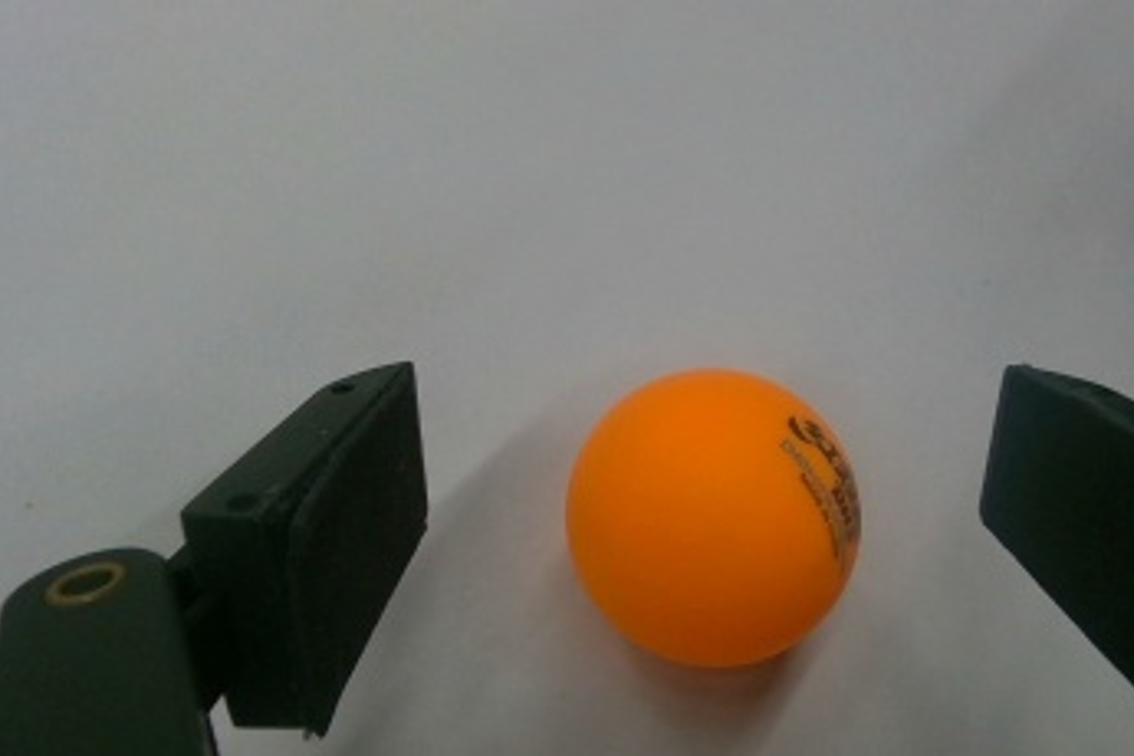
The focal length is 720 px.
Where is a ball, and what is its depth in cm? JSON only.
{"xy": [708, 514], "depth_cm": 8.5}
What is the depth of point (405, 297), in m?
0.139
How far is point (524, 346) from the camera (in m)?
0.136
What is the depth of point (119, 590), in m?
0.060
